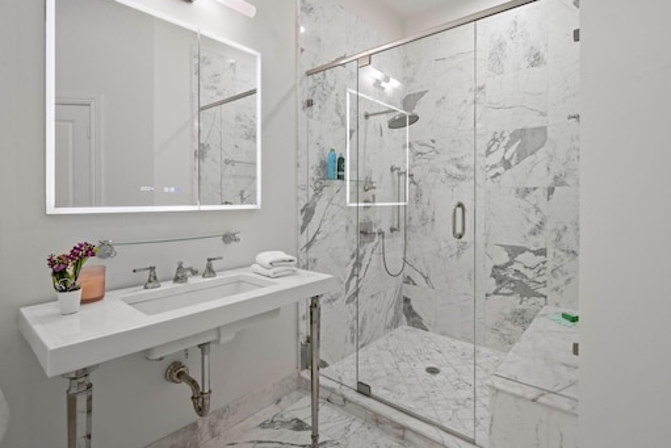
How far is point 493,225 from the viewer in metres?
2.26

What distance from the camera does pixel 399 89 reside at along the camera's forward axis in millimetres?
1999

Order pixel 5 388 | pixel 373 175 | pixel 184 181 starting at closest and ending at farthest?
pixel 5 388, pixel 184 181, pixel 373 175

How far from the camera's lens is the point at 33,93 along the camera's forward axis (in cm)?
132

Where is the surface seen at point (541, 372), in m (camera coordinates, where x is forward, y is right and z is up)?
(1.44, 0.88, -0.63)

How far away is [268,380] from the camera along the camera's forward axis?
2153 mm

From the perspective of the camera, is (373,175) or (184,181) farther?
(373,175)

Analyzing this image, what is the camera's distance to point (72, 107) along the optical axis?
4.59 feet

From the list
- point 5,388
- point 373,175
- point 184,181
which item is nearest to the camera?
point 5,388

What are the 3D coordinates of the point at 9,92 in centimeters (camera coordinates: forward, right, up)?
(128, -112, 46)

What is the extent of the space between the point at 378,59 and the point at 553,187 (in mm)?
1397

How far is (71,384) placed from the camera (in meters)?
1.13

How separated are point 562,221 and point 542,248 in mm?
219

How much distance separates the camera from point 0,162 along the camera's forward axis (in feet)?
4.20

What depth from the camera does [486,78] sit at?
208 cm

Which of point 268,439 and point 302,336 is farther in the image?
point 302,336

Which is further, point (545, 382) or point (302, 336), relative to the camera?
point (302, 336)

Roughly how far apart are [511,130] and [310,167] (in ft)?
4.53

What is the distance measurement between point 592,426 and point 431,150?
4.90 ft

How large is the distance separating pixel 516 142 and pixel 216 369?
2.29 metres

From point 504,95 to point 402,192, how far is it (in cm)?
99

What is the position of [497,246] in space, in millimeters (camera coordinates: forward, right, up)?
(2282, 1113, -147)

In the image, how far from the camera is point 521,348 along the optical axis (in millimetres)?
1713
